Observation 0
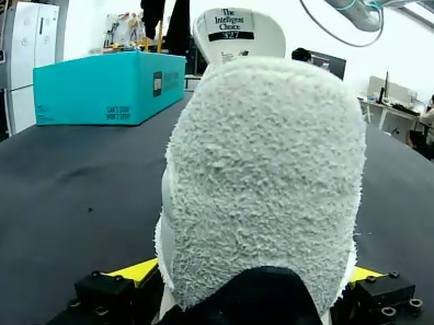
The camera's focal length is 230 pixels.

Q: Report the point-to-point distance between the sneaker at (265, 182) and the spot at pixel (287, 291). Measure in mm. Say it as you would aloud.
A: Thirty-three millimetres
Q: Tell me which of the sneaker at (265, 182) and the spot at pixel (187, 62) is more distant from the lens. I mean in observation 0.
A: The spot at pixel (187, 62)
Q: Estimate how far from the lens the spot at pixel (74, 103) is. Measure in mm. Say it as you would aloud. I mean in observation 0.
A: Four hundred seven millimetres
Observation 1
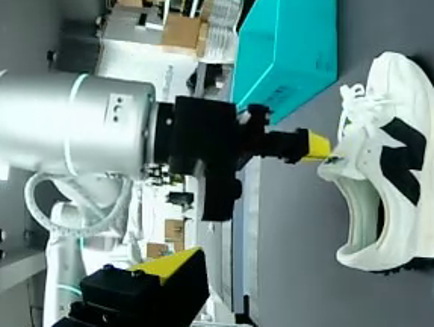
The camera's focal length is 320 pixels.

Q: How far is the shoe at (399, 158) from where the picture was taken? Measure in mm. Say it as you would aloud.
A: Three hundred eleven millimetres
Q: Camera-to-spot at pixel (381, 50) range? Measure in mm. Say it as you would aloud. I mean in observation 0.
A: Two thousand five hundred twenty-three millimetres
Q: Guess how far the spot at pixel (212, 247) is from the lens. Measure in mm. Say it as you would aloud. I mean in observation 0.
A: Sixty-four millimetres
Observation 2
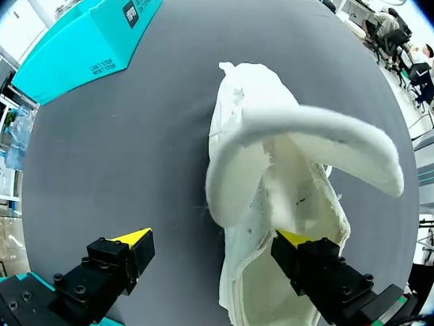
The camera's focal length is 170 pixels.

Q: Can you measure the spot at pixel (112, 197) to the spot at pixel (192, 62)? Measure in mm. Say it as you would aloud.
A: Two hundred twenty-six millimetres
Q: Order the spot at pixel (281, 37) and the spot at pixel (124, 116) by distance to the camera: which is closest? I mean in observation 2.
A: The spot at pixel (124, 116)
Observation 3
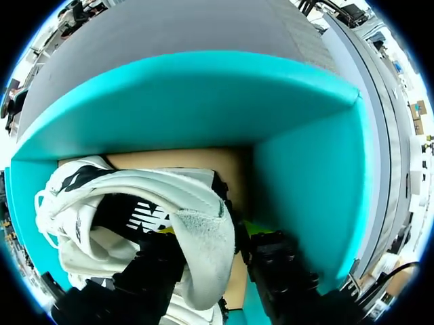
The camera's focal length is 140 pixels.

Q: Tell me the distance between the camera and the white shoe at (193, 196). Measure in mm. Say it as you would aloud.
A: Eighty-four millimetres
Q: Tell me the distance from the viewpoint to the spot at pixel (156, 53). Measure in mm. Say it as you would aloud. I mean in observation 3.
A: One hundred sixty-one millimetres
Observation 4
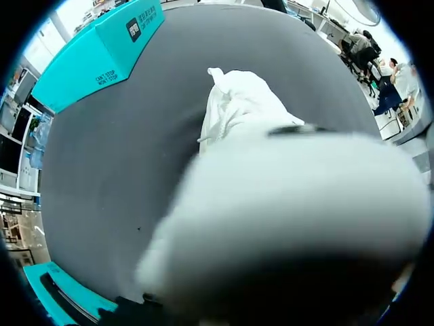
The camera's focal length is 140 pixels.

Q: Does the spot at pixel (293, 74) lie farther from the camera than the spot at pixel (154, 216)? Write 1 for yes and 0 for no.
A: 1
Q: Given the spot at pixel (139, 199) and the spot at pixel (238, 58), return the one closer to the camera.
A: The spot at pixel (139, 199)
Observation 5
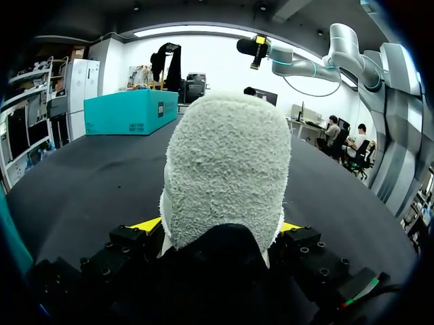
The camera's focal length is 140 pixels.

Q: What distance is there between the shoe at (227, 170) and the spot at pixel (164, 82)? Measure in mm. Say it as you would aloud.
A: Two thousand seven hundred thirty-six millimetres
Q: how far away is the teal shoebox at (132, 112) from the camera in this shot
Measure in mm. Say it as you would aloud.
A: Three hundred fifty-two millimetres
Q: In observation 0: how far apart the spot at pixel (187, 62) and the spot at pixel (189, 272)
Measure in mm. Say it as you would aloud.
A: Two thousand seven hundred ninety-one millimetres
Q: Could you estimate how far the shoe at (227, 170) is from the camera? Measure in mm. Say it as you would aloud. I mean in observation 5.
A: Fifty-six millimetres
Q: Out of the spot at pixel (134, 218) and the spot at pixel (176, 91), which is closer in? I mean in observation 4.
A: The spot at pixel (134, 218)
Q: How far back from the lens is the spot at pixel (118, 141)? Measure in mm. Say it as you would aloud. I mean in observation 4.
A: One hundred seventy-three millimetres
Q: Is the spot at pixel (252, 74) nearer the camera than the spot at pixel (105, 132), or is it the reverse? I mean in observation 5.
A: The spot at pixel (105, 132)
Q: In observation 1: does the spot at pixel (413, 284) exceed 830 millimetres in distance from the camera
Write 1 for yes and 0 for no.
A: 0
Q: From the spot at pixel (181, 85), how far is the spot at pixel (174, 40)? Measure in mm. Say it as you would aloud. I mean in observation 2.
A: One hundred twenty-eight millimetres
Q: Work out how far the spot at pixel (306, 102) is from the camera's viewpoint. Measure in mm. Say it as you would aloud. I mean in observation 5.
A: Two thousand eight hundred thirty-eight millimetres
